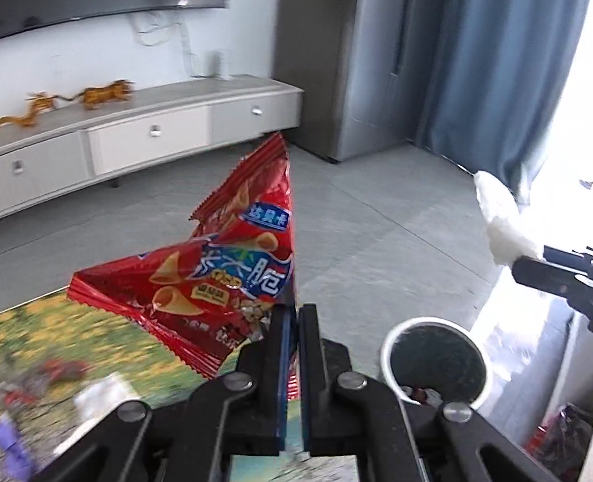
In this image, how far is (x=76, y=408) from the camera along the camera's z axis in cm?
28.5

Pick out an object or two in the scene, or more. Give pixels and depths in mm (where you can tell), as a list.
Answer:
- clear plastic bag (502, 221)
- round white-rimmed trash bin (436, 364): 727 mm
- red chip bag (215, 271): 133 mm
- purple wrapper (12, 444)
- dark red-tinged wrapper (43, 374): 285 mm

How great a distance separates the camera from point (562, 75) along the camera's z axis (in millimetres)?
1307

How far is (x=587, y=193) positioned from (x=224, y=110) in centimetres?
302.4

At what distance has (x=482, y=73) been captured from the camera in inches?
66.26

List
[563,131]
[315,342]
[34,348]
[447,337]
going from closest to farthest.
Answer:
[315,342]
[34,348]
[447,337]
[563,131]

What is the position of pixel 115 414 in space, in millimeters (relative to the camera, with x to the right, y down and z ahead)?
(-41, 41, 64)

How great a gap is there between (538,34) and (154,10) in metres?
2.049

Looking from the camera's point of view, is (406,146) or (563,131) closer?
(563,131)

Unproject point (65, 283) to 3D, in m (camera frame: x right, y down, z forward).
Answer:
(-0.790, 0.154, 0.975)

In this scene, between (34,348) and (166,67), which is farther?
(166,67)

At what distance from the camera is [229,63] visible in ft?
5.678

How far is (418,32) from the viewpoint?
1.666m

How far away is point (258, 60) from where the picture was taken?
6.048 ft

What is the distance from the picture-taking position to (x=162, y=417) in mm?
70

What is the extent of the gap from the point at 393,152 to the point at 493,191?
82.16 inches

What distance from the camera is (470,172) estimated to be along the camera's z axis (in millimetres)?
2047

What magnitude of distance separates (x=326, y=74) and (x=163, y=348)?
5.421ft
